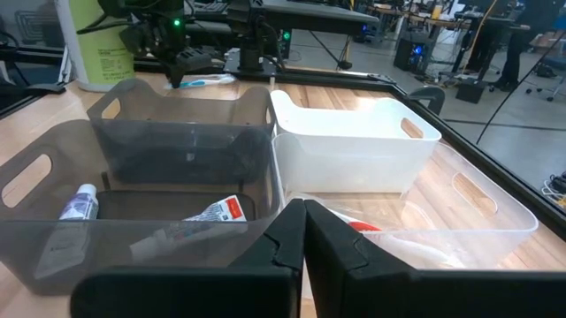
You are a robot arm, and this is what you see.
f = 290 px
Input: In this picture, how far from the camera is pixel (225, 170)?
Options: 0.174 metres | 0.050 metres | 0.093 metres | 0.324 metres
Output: 0.324 metres
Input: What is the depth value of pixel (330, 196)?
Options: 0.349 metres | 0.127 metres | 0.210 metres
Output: 0.349 metres
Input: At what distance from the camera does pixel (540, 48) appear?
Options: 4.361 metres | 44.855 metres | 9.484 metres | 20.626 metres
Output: 4.361 metres
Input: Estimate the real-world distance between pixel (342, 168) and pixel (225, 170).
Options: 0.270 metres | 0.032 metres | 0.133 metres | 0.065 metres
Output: 0.133 metres
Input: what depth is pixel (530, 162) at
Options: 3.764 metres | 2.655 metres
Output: 2.655 metres
